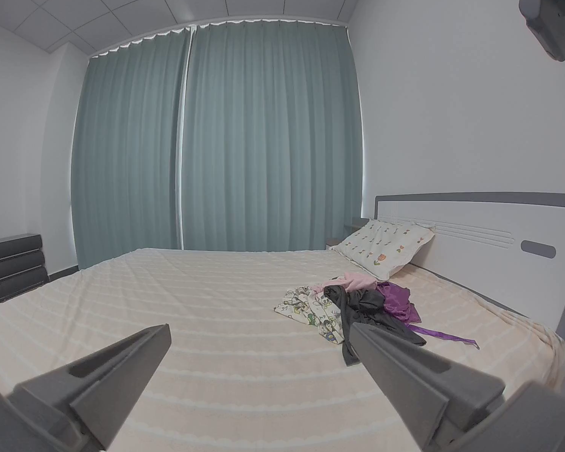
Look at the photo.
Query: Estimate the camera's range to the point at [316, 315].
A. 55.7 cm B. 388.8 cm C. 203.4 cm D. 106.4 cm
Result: A
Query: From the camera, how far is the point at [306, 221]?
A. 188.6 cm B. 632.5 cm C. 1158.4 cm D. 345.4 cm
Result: A
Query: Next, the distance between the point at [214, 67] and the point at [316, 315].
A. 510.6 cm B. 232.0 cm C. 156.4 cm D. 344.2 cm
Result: B
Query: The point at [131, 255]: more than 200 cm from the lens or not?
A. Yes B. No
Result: B
